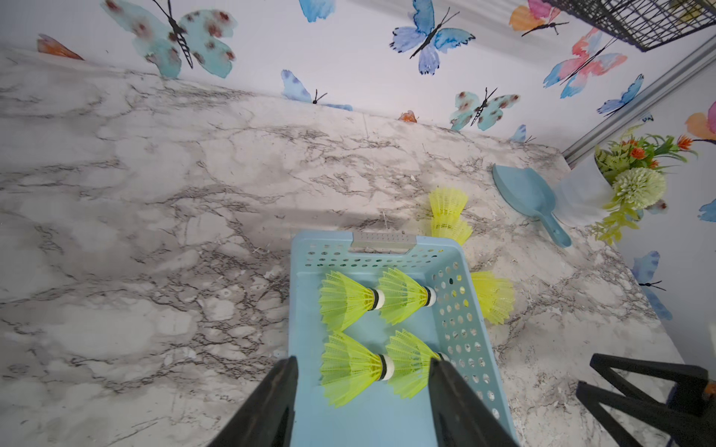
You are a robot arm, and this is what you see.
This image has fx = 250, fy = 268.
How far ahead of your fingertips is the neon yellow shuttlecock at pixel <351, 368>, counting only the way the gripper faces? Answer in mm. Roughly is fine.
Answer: Approx. 104 millimeters.
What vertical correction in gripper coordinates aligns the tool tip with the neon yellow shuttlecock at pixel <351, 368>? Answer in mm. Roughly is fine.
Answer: 146 millimeters down.
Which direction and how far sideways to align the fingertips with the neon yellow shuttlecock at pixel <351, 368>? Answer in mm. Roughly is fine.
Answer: 10 millimeters left.
